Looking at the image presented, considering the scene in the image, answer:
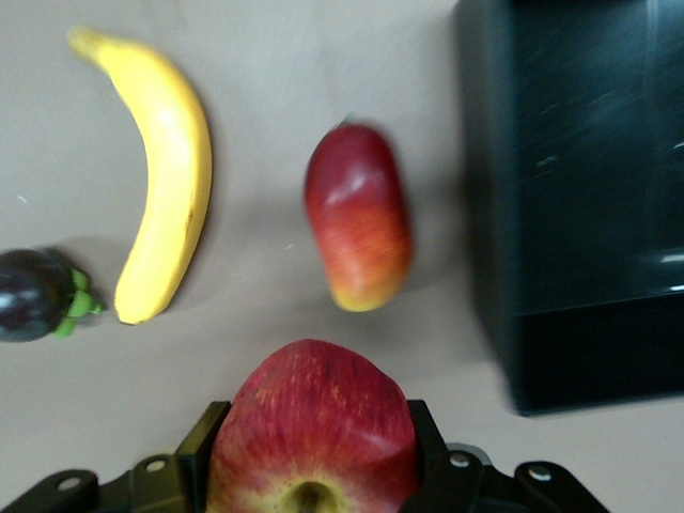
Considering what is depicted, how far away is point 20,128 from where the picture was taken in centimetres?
27.6

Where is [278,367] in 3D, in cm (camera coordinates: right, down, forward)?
(-2.3, 3.6, 14.1)

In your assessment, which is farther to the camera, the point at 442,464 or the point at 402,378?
the point at 402,378

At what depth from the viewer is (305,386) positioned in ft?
0.42

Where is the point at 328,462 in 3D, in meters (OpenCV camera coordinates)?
(-0.005, 0.058, 0.119)

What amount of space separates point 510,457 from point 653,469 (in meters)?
0.13

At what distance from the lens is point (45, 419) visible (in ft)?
1.15

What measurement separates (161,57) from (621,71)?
0.965ft

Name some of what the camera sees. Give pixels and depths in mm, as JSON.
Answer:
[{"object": "apple", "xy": [312, 428], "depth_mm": 120}, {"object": "banana", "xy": [161, 171], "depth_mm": 251}, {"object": "red-yellow mango", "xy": [359, 214], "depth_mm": 240}, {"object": "box", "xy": [577, 191], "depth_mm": 287}]

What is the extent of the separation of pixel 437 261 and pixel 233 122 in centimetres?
17.3

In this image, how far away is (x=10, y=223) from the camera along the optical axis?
0.973ft

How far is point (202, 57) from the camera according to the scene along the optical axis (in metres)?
0.26

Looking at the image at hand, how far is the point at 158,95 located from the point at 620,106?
29.2 centimetres

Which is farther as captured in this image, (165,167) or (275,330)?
(275,330)

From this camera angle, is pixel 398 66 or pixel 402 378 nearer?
pixel 398 66

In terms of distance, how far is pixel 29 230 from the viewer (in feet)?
0.98

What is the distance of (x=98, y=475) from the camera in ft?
1.21

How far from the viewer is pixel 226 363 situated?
333mm
